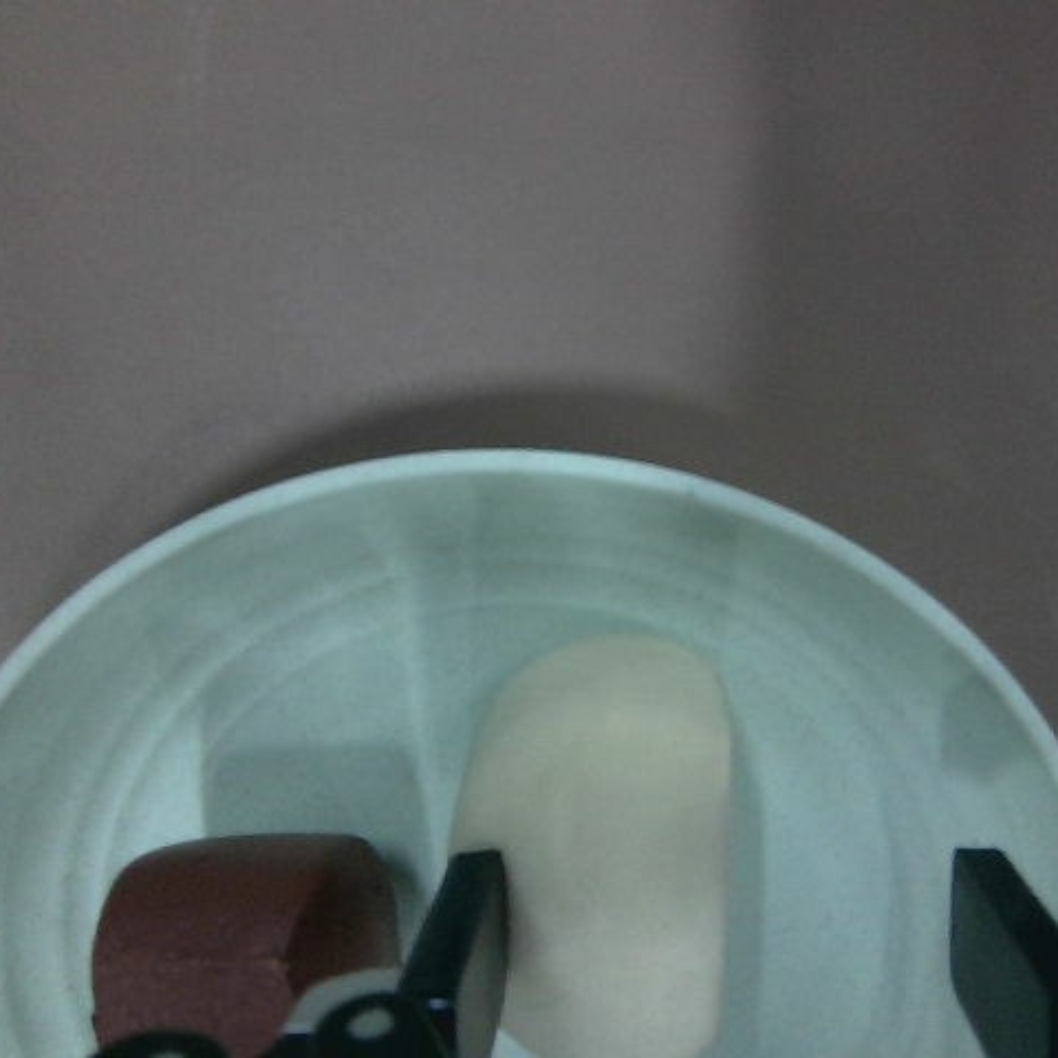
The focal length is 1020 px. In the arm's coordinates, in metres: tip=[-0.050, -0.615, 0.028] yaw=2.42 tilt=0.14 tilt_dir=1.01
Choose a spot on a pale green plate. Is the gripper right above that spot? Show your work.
Pale green plate: pixel (292, 666)
Where the gripper would land: (726, 898)
Error right in the image: about -0.072 m
Error up in the image: about 0.032 m
Image right, in the arm's axes = (cos(yaw), sin(yaw)) = (cos(2.42), sin(2.42)) = (-0.751, 0.661)
Image up, in the arm's axes = (-sin(yaw), cos(yaw)) = (-0.661, -0.751)
Move = error right * image right + error up * image up = -0.072 * (-0.751, 0.661) + 0.032 * (-0.661, -0.751) = (0.033, -0.072) m
Target = tip + move = (-0.050, -0.615) + (0.033, -0.072) = (-0.017, -0.687) m
Distance to move = sqrt(0.033^2 + (-0.072)^2) = 0.079 m
Lined up (within 0.02 m)? 0.079 >= 0.02, so no
